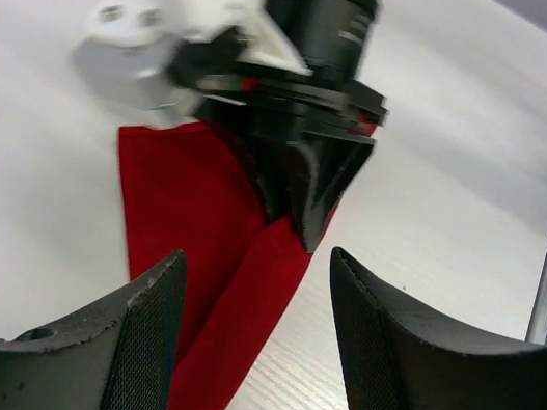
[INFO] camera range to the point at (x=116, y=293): 10 centimetres
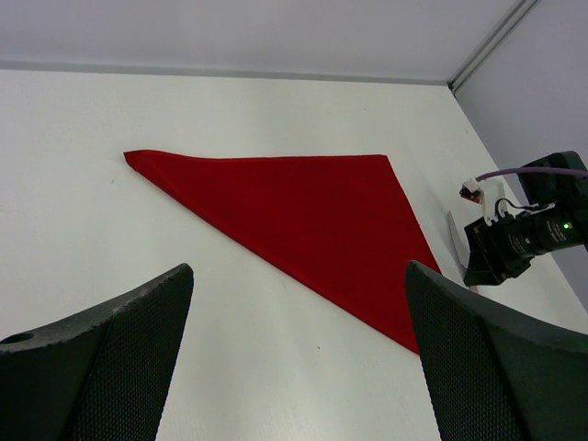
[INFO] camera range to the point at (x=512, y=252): 52 centimetres
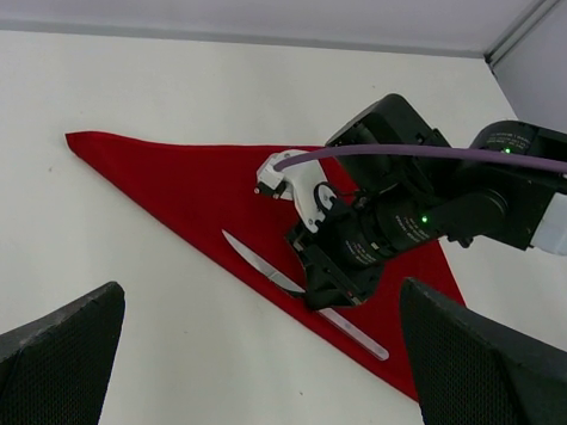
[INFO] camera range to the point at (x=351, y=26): 78 centimetres
